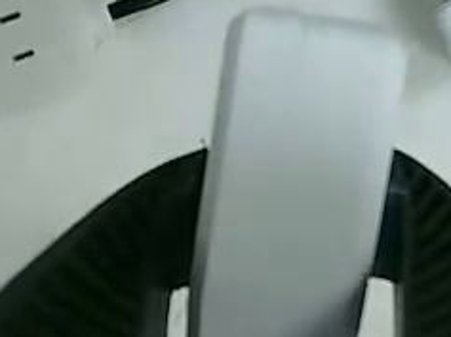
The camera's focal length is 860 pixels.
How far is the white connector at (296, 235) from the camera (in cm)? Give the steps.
Real span ≈ 2.4 cm
Edges: (198, 221), (375, 248)
Span in pixels = √((375 − 198)² + (248 − 221)²) = 179 px
Depth = focal length × real span / span in pixels = 860 × 2.4 / 179 = 11.5 cm
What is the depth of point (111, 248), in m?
0.109
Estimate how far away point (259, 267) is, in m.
0.115
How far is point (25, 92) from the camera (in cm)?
24.4
